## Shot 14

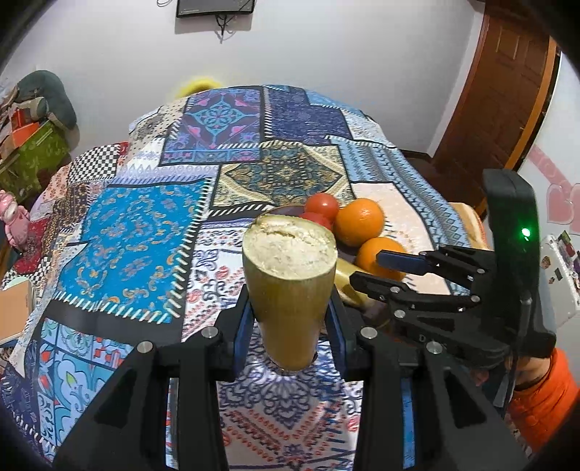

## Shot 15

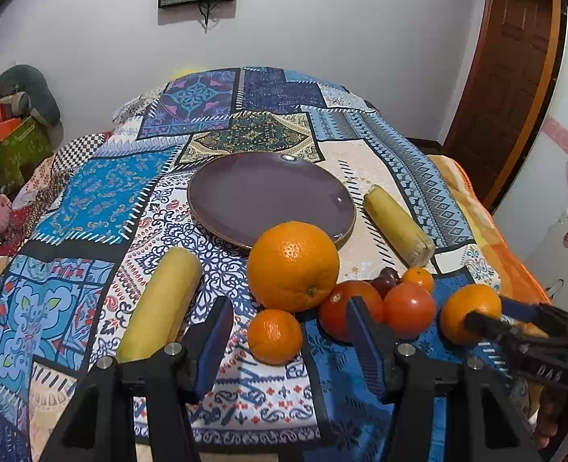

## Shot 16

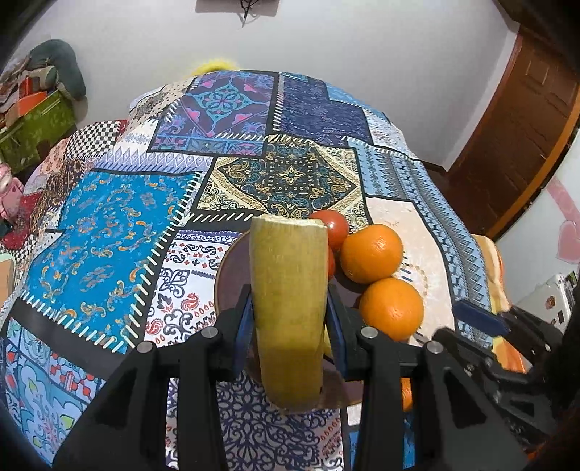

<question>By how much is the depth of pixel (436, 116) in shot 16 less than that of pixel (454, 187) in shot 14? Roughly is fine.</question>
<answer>330 millimetres</answer>
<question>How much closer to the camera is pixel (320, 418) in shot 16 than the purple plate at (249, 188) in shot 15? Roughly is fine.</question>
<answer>173 millimetres</answer>
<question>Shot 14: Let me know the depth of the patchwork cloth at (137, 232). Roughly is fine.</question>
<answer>246 millimetres</answer>
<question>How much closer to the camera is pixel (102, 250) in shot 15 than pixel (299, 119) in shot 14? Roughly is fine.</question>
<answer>269 millimetres</answer>
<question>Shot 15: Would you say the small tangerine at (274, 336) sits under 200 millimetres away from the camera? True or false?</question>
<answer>true</answer>
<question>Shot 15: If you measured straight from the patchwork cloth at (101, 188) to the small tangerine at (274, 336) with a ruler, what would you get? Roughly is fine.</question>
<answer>334 millimetres</answer>
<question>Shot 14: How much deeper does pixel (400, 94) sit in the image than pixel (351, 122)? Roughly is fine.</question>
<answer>836 millimetres</answer>
